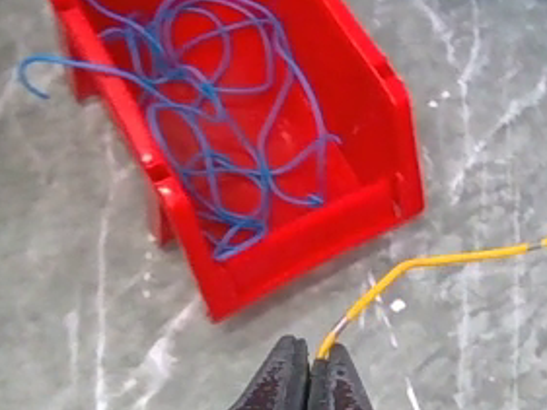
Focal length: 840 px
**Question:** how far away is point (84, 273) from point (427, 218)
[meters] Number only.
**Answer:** 0.178

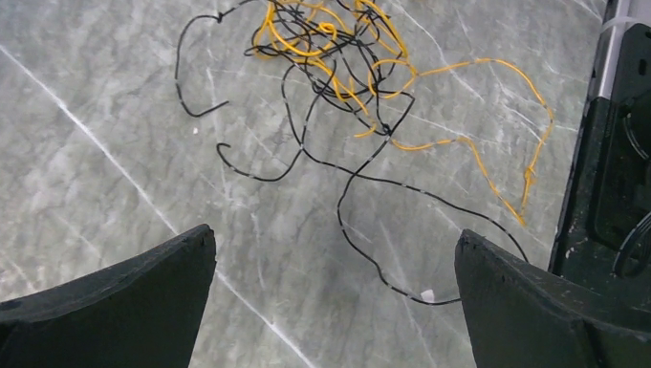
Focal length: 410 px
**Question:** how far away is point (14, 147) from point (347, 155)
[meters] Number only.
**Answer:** 0.201

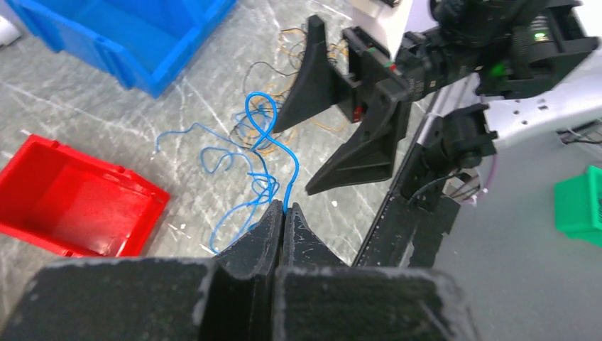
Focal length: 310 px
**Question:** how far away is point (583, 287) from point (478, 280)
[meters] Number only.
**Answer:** 0.221

